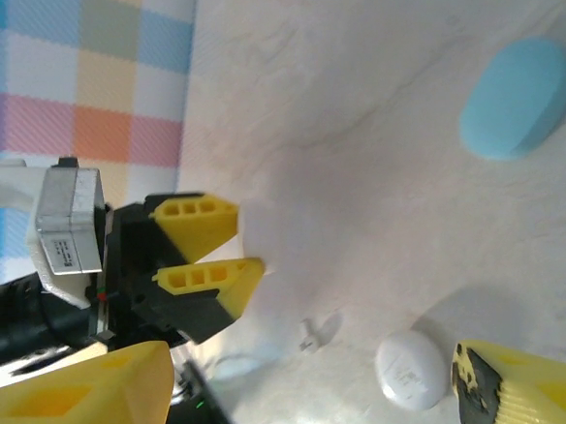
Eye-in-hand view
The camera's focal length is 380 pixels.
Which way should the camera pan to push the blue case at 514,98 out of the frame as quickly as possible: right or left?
Left
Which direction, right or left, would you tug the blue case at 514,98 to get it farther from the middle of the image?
Right
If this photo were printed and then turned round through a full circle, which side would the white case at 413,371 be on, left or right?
Right
